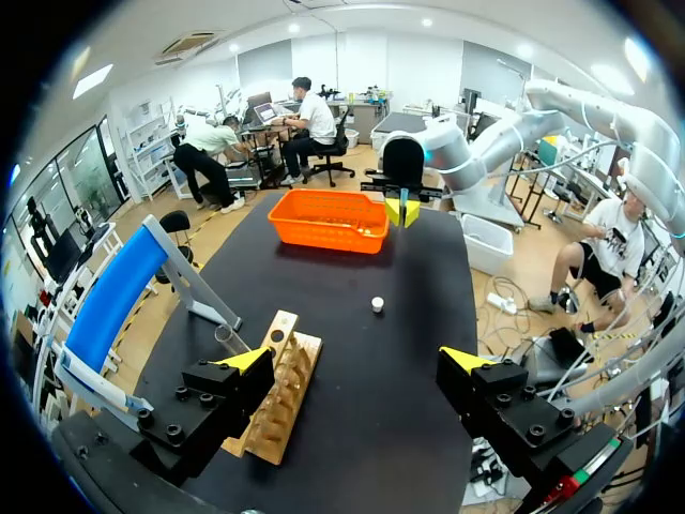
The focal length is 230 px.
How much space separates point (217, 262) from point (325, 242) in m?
0.309

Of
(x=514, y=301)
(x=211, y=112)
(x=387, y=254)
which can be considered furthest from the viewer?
(x=211, y=112)

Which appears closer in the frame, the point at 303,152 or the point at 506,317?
the point at 506,317

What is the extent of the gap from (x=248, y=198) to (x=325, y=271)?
2.289 metres

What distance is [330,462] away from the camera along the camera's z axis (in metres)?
0.256

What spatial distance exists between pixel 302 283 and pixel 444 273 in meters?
0.334

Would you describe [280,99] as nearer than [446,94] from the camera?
No

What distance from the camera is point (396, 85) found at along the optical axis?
3.602 metres

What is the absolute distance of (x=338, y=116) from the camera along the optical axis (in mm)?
3319

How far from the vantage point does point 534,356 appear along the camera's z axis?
0.744 m

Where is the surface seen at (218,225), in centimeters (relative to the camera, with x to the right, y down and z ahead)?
(-138.4, -44.0, 201.4)

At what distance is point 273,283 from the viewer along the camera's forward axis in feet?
1.641

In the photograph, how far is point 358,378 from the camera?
358 mm

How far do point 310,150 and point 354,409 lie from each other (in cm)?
241.2

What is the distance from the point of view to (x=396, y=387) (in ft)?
1.130

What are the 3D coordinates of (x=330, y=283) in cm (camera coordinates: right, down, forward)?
(-5.2, 3.3, 50.0)

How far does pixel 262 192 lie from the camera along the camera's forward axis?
2.411m

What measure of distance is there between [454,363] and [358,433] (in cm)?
30.3

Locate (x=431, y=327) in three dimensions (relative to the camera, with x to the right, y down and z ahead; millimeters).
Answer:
(154, 117, 422)

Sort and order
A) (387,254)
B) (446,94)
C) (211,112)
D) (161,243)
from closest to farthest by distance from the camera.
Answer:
1. (161,243)
2. (387,254)
3. (211,112)
4. (446,94)

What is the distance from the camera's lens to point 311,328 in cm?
42.5

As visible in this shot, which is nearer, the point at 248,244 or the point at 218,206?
the point at 248,244

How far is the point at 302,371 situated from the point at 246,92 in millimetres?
6600
